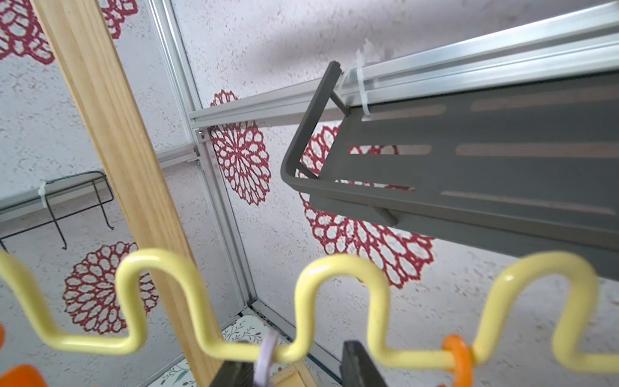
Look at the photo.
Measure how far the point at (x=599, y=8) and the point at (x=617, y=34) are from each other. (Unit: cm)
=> 1.4 cm
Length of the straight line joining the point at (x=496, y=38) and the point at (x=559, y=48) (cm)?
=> 3.2 cm or so.
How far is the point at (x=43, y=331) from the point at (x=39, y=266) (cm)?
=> Looks like 55.3 cm.
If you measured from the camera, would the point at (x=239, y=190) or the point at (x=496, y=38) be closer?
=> The closer one is the point at (x=496, y=38).
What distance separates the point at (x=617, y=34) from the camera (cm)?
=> 14.7 cm or so.
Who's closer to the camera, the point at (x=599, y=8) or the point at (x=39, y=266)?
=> I'd say the point at (x=599, y=8).
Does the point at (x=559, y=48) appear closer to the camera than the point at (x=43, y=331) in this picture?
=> no
